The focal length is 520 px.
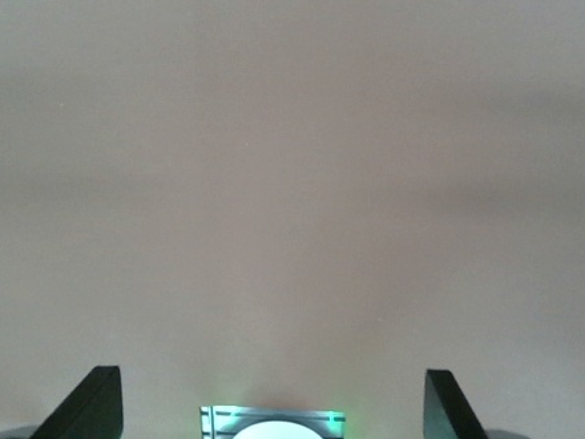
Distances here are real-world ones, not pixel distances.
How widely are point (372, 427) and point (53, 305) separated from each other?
44.3 centimetres

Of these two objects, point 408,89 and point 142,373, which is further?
point 142,373

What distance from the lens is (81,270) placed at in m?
0.620

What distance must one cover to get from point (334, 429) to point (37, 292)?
16.60 inches

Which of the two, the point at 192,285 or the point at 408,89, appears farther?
the point at 192,285

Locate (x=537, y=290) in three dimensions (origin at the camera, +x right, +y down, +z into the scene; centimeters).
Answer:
(28.8, 8.3, 59.5)

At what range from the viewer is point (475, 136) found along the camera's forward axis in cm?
51.7

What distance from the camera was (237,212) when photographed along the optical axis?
1.880 feet

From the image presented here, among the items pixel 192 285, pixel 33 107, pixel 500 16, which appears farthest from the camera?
pixel 192 285

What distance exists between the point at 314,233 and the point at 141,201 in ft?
0.638

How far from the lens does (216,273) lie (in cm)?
61.1

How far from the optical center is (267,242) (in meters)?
0.588

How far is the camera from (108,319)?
0.650 meters

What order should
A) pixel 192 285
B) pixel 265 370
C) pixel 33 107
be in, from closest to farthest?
1. pixel 33 107
2. pixel 192 285
3. pixel 265 370

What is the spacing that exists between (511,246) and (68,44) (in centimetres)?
51.3

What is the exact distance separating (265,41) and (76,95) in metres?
0.202

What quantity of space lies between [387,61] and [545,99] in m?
0.164

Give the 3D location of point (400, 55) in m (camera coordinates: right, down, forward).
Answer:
(0.105, -0.159, 0.486)

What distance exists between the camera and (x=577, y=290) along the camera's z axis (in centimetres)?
59.2

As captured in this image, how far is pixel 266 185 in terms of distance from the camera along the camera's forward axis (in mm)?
557

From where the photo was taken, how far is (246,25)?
1.586 feet

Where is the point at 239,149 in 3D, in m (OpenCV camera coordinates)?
(-0.055, -0.074, 0.540)
